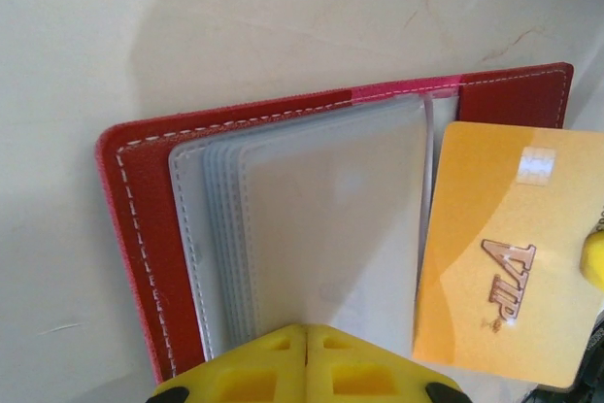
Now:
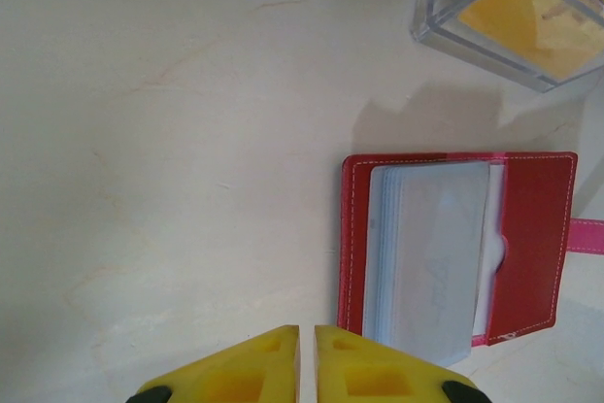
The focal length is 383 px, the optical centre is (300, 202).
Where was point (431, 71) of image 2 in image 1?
out of view
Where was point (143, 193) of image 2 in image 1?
out of view
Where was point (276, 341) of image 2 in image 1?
on the gripper
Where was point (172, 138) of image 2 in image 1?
out of view
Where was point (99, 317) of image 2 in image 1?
out of view
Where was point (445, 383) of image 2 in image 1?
on the gripper
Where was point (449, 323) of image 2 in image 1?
hidden
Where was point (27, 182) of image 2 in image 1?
out of view
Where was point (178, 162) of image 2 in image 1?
out of view
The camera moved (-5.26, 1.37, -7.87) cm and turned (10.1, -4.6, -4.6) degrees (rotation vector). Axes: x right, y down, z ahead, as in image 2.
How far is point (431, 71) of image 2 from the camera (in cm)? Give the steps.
Same point in image 1: out of view, so can't triangulate
Estimated depth: about 16.0 cm
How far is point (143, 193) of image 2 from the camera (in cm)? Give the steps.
Same point in image 1: out of view, so can't triangulate
Estimated depth: about 11.0 cm
